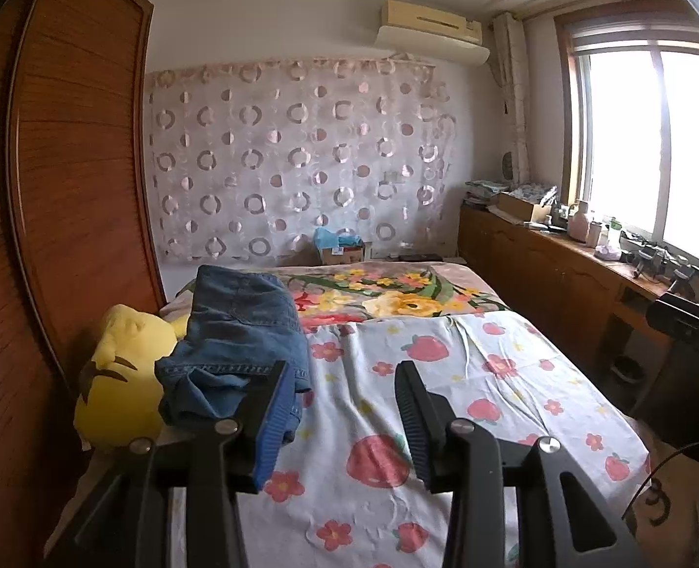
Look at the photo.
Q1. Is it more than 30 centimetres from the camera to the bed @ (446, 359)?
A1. yes

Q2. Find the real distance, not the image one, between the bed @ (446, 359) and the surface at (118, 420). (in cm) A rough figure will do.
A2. Roughly 61 centimetres.

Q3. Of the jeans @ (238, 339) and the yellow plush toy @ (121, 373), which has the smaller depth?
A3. The jeans sits closer.

